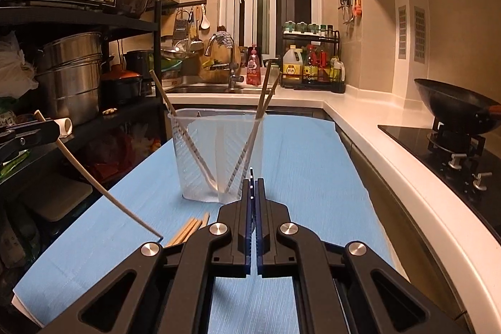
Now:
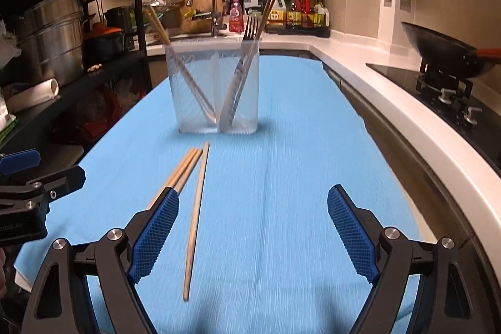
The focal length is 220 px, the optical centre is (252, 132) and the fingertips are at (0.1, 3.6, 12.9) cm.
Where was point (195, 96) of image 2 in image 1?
[198, 167]
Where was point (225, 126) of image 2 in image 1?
[225, 198]
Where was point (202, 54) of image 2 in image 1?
[207, 126]
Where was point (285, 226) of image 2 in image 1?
[269, 306]
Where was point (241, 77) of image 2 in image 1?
[244, 155]
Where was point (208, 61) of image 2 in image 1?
[212, 134]
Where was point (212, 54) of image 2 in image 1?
[216, 127]
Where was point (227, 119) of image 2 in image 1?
[227, 192]
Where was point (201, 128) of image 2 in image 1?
[204, 197]
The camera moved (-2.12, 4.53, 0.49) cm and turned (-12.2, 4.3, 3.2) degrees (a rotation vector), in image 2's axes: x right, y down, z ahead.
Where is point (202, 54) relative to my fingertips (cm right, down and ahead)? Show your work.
Match in image 1: (207, 126)
Lens distortion: too large to triangulate
Depth by eye ≈ 30.4 cm
Right of the camera ≈ -7.4 cm
Down from the camera ≈ -11.6 cm
From the fingertips = (right, down, depth) - fingertips = (-7.4, -11.6, 30.4) - (0.1, 3.6, 12.9) = (-7.5, -15.2, 17.5) cm
If I closed now, would that point be between the fingertips? no
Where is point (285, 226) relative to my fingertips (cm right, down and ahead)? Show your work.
Match in image 1: (269, 306)
Lens distortion: too large to triangulate
Depth by eye ≈ 21.2 cm
Right of the camera ≈ 3.4 cm
Down from the camera ≈ 9.7 cm
From the fingertips = (right, down, depth) - fingertips = (3.4, 9.7, 21.2) - (0.1, 3.6, 12.9) = (3.3, 6.1, 8.3) cm
If I closed now, would that point be between the fingertips? no
